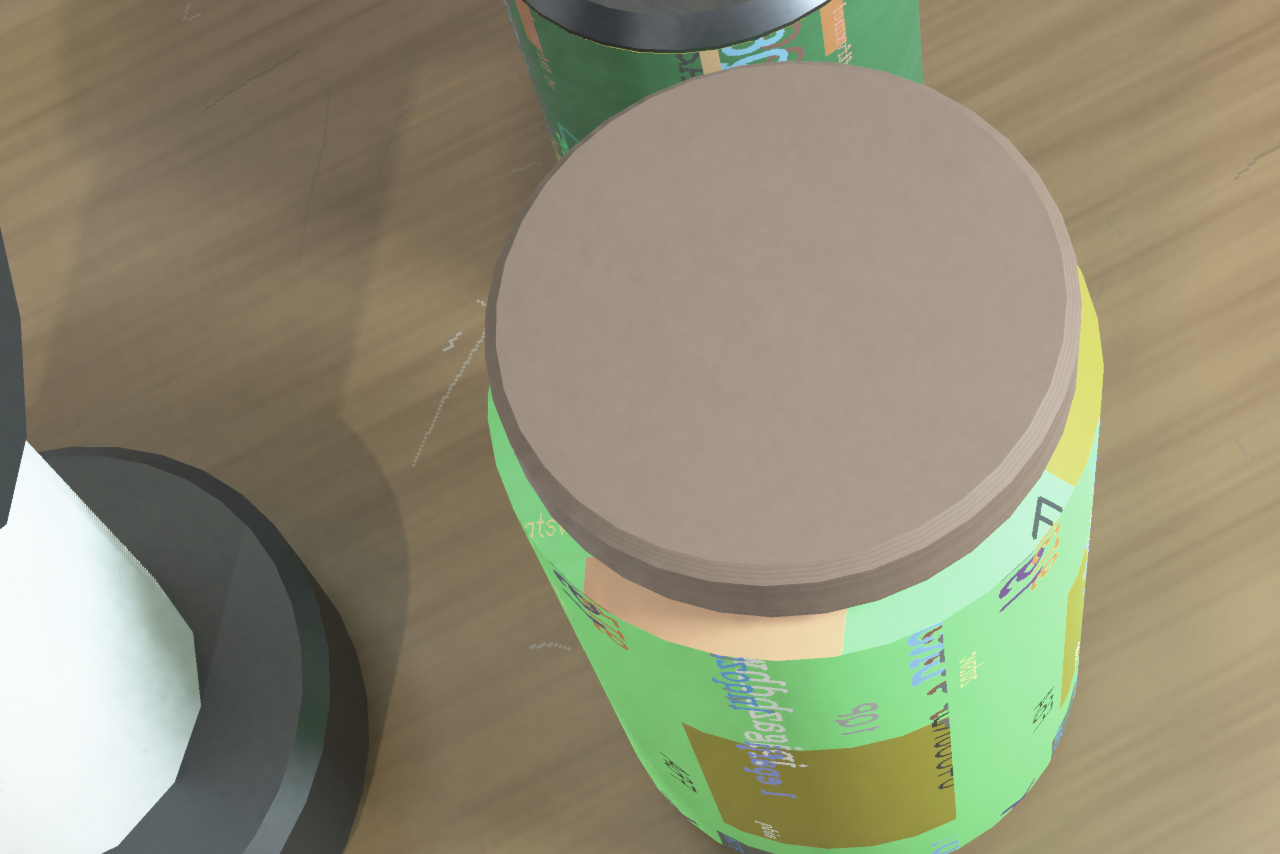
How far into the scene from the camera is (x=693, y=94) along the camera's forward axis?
304mm

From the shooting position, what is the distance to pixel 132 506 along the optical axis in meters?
0.410

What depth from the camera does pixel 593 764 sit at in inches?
16.15

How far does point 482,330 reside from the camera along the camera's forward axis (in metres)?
0.456

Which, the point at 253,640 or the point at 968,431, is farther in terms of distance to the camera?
the point at 253,640

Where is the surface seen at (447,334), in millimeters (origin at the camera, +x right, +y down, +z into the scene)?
(-41, -20, 457)

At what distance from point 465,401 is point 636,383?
0.551ft

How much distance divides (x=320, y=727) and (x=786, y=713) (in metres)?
0.114

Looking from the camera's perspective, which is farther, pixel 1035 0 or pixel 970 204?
pixel 1035 0

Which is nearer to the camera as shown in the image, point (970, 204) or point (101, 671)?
point (970, 204)

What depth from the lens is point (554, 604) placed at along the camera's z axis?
0.426m

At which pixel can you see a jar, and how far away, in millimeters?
(807, 450), 277 millimeters

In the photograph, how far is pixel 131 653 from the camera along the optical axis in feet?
1.179

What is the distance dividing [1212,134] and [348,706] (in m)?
0.213

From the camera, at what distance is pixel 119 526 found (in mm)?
408

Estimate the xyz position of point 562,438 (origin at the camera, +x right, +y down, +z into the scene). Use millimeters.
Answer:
(-10, 2, 283)

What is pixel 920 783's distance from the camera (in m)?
0.344

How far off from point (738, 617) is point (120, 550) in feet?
0.443
